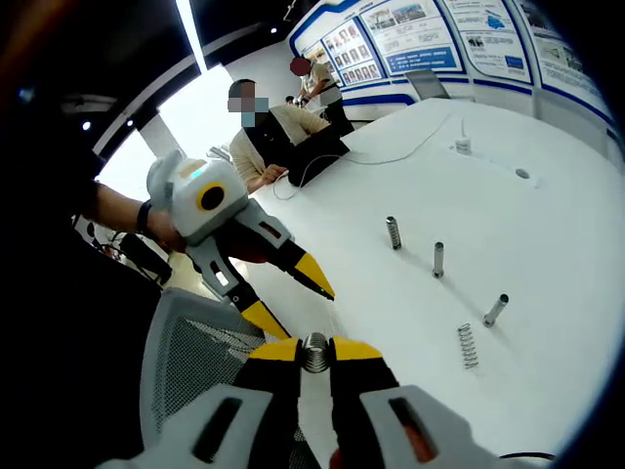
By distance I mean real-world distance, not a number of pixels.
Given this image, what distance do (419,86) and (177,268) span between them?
3677mm

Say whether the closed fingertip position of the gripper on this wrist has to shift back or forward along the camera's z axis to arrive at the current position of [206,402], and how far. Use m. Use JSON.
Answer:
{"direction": "back", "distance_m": 0.082}

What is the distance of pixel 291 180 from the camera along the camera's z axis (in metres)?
0.59

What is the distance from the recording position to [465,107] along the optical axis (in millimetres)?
573

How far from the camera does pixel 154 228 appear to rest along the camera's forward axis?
190mm

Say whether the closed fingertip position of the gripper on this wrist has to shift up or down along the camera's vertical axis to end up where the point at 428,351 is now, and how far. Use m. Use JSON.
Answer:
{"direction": "down", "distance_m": 0.058}

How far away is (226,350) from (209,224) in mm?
205

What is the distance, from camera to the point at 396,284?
256mm

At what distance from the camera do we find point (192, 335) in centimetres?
23.2

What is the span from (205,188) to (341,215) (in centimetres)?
30.7

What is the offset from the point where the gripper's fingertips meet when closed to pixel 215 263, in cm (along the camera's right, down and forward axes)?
(-9.7, -4.2, 4.6)

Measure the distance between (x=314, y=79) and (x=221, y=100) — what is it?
2613mm

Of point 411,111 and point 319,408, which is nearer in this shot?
point 319,408

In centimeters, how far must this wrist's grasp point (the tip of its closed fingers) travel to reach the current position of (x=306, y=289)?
19.5

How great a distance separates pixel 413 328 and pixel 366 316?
63 millimetres

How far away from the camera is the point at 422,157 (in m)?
0.43

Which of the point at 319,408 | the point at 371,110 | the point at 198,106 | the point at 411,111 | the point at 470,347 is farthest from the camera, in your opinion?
the point at 198,106

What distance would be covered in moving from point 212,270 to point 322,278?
10.1 cm

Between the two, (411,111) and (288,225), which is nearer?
(288,225)

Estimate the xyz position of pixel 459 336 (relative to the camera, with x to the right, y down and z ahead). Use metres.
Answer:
(0.159, 0.105, 0.170)

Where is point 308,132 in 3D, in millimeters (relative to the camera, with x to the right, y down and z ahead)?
(-44, -561, 942)

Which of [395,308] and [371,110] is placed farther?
[371,110]

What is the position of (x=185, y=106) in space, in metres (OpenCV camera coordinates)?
(-2.673, -2.769, 2.836)

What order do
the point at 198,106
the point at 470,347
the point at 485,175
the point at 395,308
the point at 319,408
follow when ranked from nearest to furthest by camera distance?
1. the point at 470,347
2. the point at 319,408
3. the point at 395,308
4. the point at 485,175
5. the point at 198,106

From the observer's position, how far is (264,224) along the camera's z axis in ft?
0.64

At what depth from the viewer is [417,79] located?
122.5 centimetres

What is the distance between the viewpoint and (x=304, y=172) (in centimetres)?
57.9
